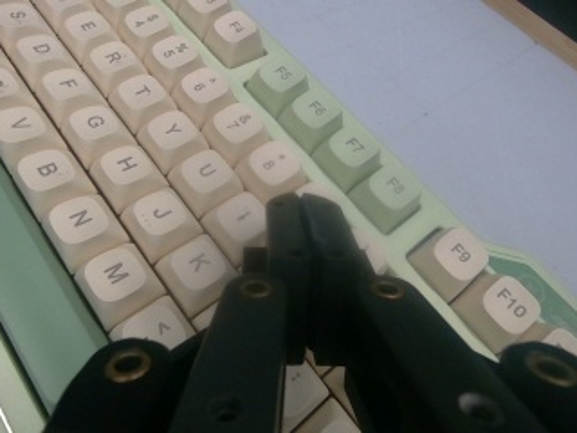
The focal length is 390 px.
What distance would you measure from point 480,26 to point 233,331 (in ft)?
1.009

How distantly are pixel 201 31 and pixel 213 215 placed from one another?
0.081 m

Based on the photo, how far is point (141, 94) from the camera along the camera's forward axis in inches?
5.00

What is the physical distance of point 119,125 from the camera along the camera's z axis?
0.121 meters

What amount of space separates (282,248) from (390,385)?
0.032 meters

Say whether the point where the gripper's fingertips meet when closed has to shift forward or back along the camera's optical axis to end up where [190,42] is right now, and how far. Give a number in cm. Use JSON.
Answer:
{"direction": "forward", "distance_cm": 3.5}

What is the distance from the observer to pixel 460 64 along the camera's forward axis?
9.88 inches

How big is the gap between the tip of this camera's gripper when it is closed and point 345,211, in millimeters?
21

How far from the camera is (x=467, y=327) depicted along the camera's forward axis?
0.117m

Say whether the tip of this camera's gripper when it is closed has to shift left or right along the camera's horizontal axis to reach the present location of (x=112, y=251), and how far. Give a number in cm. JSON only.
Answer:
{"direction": "left", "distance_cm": 4.9}

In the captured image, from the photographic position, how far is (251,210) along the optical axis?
116 millimetres

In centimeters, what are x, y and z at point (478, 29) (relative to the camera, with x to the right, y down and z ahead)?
(13.3, -13.1, 28.1)

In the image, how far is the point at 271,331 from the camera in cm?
6.0

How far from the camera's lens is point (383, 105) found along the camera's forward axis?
20.9 cm

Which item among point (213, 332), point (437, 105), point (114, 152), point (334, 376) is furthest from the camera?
point (437, 105)

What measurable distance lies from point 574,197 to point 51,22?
0.255 m

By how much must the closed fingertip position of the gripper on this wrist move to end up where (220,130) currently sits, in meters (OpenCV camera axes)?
(-0.025, -0.034, 0.013)

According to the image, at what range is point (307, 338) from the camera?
0.077 m

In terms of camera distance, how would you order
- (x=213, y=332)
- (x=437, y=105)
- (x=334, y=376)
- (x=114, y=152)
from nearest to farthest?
(x=213, y=332) → (x=334, y=376) → (x=114, y=152) → (x=437, y=105)

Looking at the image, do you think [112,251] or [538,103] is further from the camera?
[538,103]

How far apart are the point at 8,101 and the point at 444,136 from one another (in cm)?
19.3

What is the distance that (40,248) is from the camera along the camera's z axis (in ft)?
0.324

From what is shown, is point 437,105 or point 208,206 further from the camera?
point 437,105

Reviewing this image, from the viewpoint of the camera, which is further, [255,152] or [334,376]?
[255,152]

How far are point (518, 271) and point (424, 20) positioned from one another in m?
0.203

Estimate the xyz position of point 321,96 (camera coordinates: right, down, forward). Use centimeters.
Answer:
(1.2, -4.2, 13.9)

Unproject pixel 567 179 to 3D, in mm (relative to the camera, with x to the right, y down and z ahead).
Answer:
(151, -20, 219)
